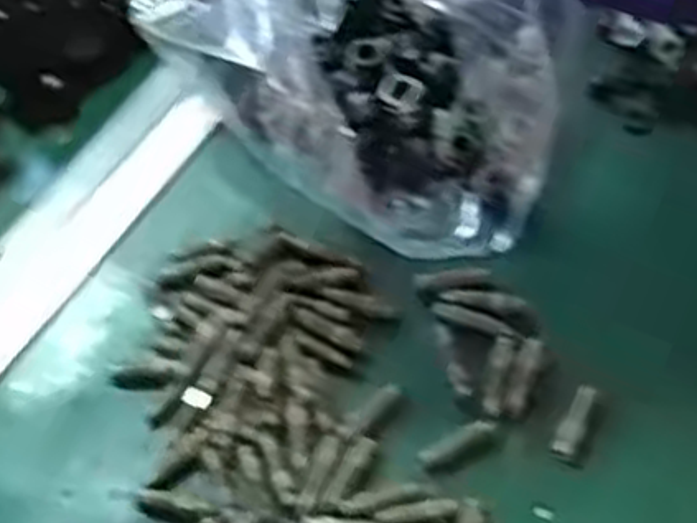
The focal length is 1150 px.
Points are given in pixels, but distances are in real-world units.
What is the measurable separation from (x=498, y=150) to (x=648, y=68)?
0.244ft

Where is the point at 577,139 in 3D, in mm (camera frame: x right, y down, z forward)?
(89, -48, 459)

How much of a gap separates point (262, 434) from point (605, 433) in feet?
0.38

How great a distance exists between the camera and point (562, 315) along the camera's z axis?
0.43 meters

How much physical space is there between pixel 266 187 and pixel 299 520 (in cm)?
13.6

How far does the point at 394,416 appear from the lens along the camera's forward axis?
1.332 feet

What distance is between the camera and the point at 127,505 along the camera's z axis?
1.297ft

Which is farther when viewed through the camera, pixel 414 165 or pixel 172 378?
pixel 414 165

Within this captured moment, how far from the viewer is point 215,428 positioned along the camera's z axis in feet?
1.32

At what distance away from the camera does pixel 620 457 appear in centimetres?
40.1

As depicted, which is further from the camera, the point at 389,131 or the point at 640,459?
the point at 389,131

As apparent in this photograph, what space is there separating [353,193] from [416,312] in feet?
0.16

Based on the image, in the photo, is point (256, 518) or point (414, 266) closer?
point (256, 518)

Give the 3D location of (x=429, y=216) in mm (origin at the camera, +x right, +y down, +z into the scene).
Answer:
(31, -17, 448)

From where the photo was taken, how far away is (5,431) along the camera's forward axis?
0.41m

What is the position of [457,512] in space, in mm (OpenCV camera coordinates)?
(35, 82, 385)

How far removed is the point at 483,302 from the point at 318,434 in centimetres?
7.9

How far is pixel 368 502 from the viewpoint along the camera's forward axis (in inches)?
15.31

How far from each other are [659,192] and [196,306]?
0.18 metres

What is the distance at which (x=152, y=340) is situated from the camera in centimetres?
42.3

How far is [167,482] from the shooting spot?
0.39m
